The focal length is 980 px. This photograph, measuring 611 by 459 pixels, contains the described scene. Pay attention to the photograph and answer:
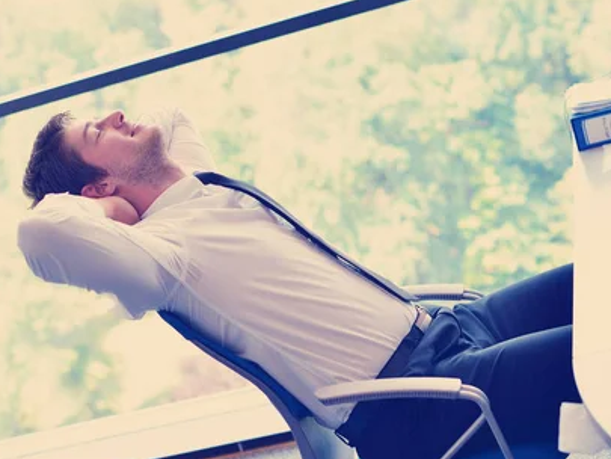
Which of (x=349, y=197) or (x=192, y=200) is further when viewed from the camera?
(x=349, y=197)

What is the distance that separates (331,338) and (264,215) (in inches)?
12.5

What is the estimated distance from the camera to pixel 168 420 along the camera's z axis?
3.34 metres

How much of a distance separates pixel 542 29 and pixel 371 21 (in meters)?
0.53

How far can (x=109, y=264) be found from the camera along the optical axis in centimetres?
168

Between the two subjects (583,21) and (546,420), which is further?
(583,21)

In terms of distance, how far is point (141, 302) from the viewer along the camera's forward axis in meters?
1.72

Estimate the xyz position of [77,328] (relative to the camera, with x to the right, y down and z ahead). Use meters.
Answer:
(-0.79, 0.34, 3.46)

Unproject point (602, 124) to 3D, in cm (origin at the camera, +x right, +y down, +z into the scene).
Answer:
(70, -25, 230)

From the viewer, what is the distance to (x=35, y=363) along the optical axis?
11.5 feet

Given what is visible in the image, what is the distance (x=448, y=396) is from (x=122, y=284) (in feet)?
1.91

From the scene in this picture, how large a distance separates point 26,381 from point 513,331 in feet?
6.83

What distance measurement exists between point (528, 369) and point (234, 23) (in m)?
1.96

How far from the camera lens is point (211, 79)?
3147mm

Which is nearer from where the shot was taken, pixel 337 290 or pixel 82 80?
pixel 337 290

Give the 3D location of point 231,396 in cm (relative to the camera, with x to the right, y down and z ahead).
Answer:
(-25, 57, 334)

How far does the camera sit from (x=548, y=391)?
1.64m

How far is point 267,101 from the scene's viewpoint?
10.6ft

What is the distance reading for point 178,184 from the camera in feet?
6.66

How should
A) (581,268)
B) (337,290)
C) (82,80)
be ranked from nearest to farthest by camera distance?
(581,268) < (337,290) < (82,80)

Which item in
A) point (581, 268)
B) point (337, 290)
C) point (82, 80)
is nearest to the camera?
point (581, 268)

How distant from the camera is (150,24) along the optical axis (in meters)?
3.32

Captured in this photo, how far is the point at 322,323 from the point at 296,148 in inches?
57.6
